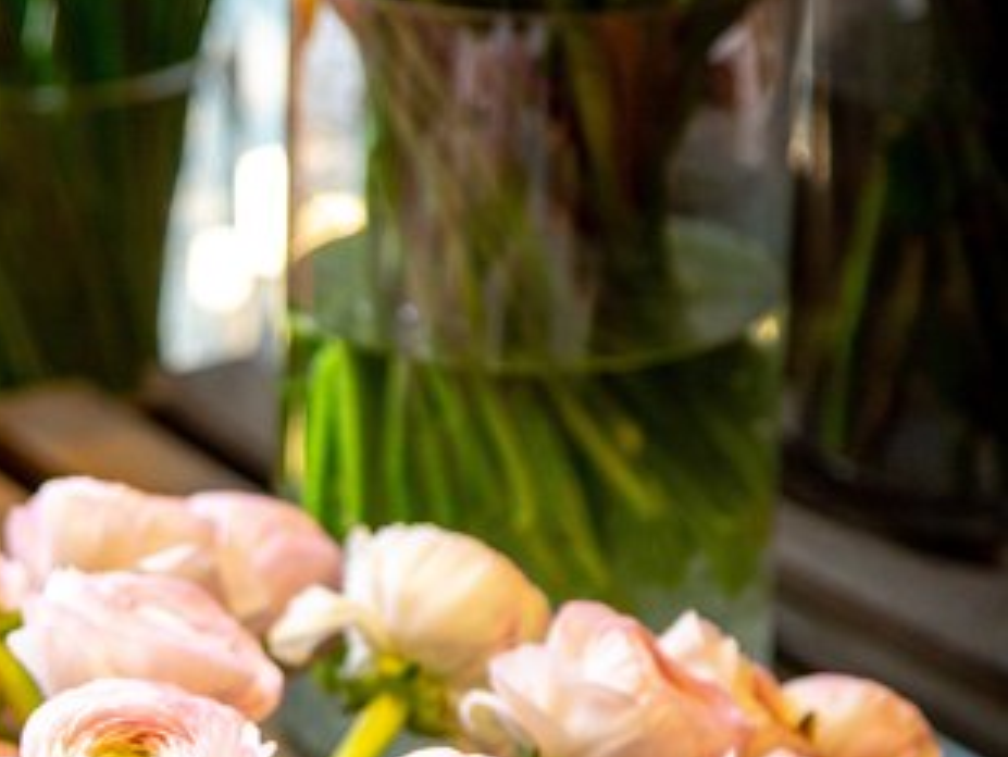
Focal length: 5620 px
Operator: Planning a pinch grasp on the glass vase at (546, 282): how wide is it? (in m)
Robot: It measures about 0.18 m.
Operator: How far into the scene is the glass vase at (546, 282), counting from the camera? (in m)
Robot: Around 1.54 m.
